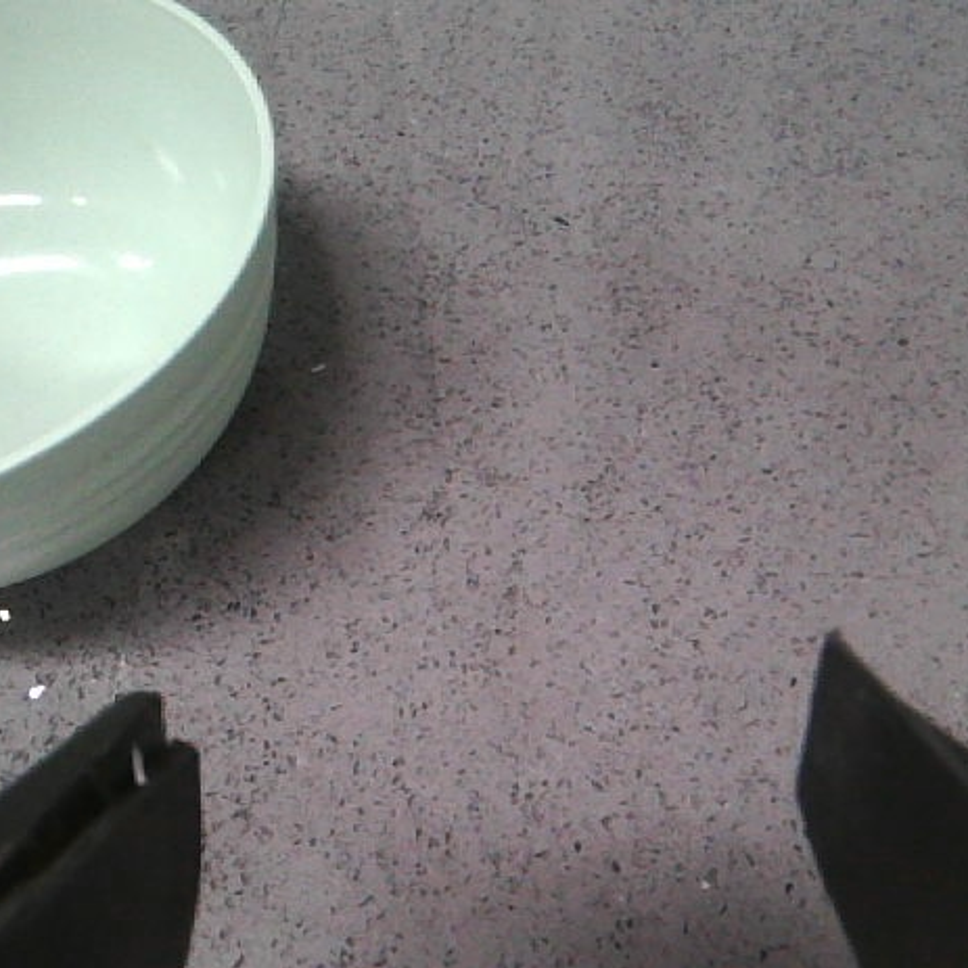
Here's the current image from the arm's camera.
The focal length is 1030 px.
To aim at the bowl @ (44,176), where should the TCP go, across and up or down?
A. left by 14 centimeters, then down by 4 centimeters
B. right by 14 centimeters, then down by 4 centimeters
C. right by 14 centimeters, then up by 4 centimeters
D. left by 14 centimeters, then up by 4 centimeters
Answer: D. left by 14 centimeters, then up by 4 centimeters
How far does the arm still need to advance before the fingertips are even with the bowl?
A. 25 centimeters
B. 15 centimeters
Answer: A. 25 centimeters
